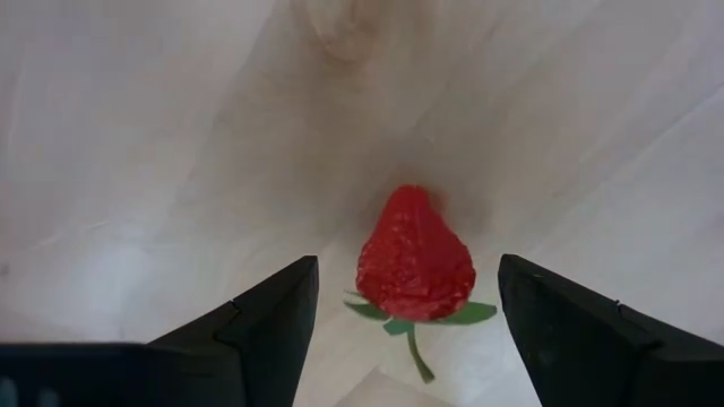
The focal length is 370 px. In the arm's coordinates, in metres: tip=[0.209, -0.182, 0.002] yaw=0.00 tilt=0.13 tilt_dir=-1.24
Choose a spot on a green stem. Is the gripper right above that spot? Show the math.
Green stem: at (419, 361)
Spot straight below the gripper: (399, 271)
Error right in the picture ≈ 0.013 m
Error up in the picture ≈ -0.057 m
Picture right, in the arm's axes = (cos(yaw), sin(yaw)) = (cos(0.00), sin(0.00)) = (1.000, 0.000)
Picture up, in the arm's axes = (-sin(yaw), cos(yaw)) = (0.000, 1.000)
Move = error right * picture right + error up * picture up = 0.013 * (1.000, 0.000) + (-0.057) * (0.000, 1.000) = (0.013, -0.057) m
New position = tip + move = (0.209, -0.182) + (0.013, -0.057) = (0.222, -0.239) m
Distance to move = sqrt(0.013^2 + (-0.057)^2) = 0.058 m
Lined up (within 0.02 m)? 0.058 >= 0.02, so no
